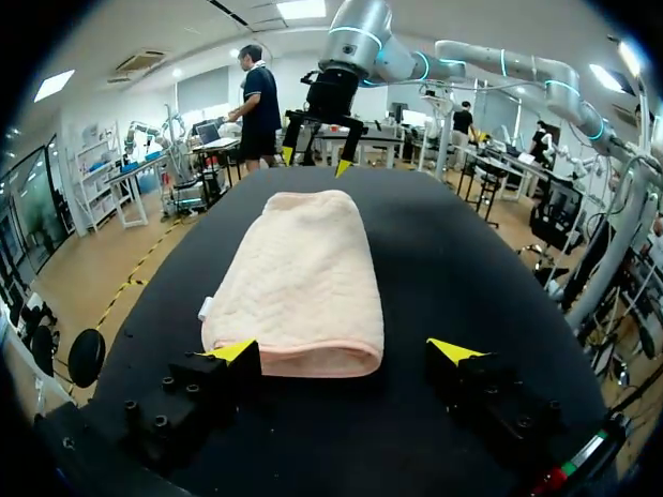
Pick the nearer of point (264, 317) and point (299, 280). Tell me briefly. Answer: Of point (299, 280) and point (264, 317), the one nearer the lens is point (264, 317).
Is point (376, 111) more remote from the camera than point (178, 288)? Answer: Yes.
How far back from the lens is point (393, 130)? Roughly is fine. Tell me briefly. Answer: The estimated depth of point (393, 130) from the camera is 339 centimetres.
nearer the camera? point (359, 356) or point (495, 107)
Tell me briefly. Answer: Comparing point (359, 356) with point (495, 107), the nearer to the camera is point (359, 356).
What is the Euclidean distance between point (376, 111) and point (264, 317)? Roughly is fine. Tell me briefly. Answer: The distance from point (376, 111) to point (264, 317) is 457 centimetres.
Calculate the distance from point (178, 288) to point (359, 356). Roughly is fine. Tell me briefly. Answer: The straight-line distance between point (178, 288) and point (359, 356) is 27 centimetres.
